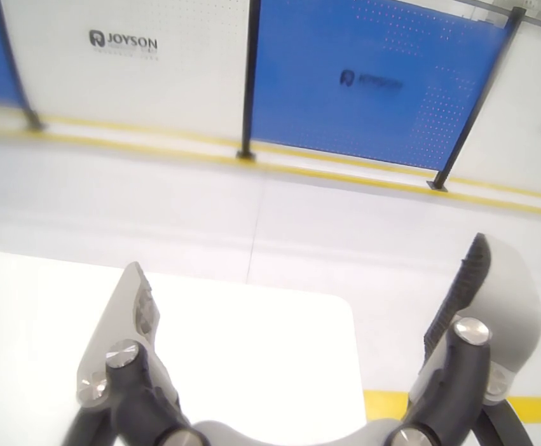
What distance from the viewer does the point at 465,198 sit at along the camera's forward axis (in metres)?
2.052

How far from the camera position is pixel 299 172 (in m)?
2.083

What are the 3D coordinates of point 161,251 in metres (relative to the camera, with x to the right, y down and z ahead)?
(-0.490, 0.131, 1.436)

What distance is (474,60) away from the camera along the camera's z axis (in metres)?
1.743

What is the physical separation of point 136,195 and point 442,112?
1957 mm

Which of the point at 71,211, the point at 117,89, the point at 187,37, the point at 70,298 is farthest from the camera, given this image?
the point at 117,89

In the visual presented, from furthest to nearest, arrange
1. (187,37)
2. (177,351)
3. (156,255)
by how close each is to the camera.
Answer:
(187,37), (156,255), (177,351)

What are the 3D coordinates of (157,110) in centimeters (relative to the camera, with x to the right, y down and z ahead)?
(-74.2, -74.3, 215.8)

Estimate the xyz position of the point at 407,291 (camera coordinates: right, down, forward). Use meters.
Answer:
(0.638, 0.319, 1.345)

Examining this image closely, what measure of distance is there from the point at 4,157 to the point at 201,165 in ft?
3.684

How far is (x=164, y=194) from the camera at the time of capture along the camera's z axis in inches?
69.56

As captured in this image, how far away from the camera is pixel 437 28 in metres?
1.676

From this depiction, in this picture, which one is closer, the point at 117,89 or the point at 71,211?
the point at 71,211

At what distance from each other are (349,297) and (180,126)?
1.643m

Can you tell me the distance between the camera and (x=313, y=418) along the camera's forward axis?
0.332m

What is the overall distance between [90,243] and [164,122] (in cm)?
108.2

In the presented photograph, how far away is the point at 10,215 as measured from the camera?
1552 millimetres

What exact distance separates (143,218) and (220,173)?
576 mm

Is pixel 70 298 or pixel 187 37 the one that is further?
pixel 187 37

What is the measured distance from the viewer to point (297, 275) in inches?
54.37

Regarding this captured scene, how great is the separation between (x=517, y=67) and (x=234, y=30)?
172.4 centimetres

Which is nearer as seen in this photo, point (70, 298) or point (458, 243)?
point (70, 298)

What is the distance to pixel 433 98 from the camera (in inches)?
74.86
